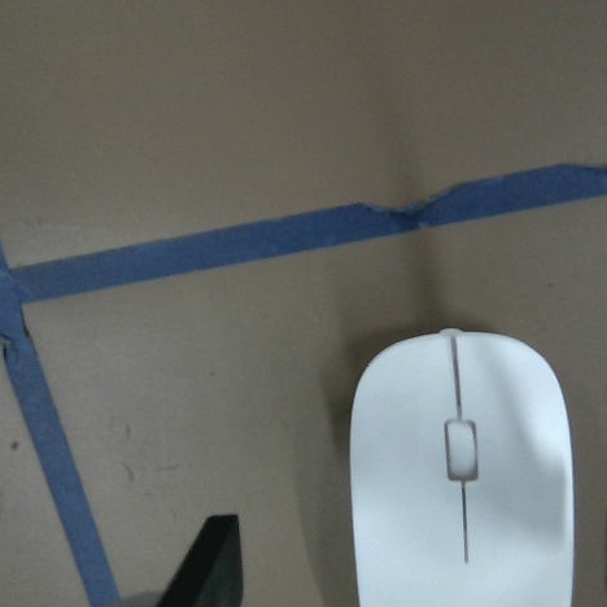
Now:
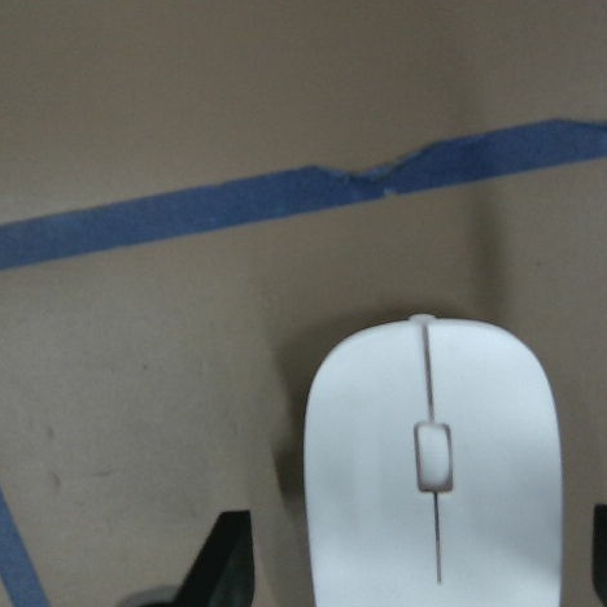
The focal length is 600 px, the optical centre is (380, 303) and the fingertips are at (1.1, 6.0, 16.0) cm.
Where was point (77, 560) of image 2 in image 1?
[143, 547]
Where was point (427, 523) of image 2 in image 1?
[456, 508]
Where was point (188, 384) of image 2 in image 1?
[248, 389]
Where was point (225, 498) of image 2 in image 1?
[275, 490]
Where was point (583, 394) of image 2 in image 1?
[590, 399]
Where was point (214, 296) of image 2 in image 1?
[273, 313]
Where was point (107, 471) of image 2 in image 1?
[174, 466]
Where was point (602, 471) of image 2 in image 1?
out of view
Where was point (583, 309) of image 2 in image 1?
[589, 324]
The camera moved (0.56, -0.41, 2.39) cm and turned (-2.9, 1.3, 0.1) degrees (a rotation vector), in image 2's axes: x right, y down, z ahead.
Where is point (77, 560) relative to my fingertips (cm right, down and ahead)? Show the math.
Same point in image 1: (143, 547)
Lens distortion: small
With the camera's turn undone = (143, 547) rotated by (2.9, -1.3, -0.1) degrees = (132, 515)
Parallax in x = 132 − 77 = 55 px
Pixels from centre = 132 − 380 = -248 px
Depth = (focal length × move right − pixels from centre × move ahead) / parallax = (600 × 0.56 − (-248) × 2.39) / 55 = (336 − (-592.72)) / 55 = 928.72 / 55 = 16.9 cm
Right of the camera = (x − centre x) × depth / focal length = (77 − 380) × 16.9 / 600 = -8.5 cm
Down from the camera = (y − centre y) × depth / focal length = (560 − 303) × 16.9 / 600 = 7.2 cm
Offset = (right, down, depth) − fingertips = (-8.5, 7.2, 16.9) − (1.1, 6.0, 16.0) = (-9.6, 1.2, 0.9) cm
If I closed now, would that point be between the fingertips? no
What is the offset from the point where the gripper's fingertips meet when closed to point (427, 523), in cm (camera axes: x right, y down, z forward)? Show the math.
Same point in image 1: (456, 508)
Lens distortion: small
With the camera's turn undone = (456, 508) rotated by (2.9, -1.3, -0.1) degrees = (441, 474)
Parallax in y = 474 − 523 = -49 px
Pixels from centre = 474 − 303 = 171 px
Depth = (focal length × move down − pixels from centre × move ahead) / parallax = (600 × (-0.41) − 171 × 2.39) / (-49) = (-246 − 408.69) / (-49) = -654.69 / (-49) = 13.4 cm
Right of the camera = (x − centre x) × depth / focal length = (427 − 380) × 13.4 / 600 = 1.0 cm
Down from the camera = (y − centre y) × depth / focal length = (523 − 303) × 13.4 / 600 = 4.9 cm
Offset = (right, down, depth) − fingertips = (1.0, 4.9, 13.4) − (1.1, 6.0, 16.0) = (-0.1, -1.1, -2.6) cm
If I closed now, would that point be between the fingertips? maybe
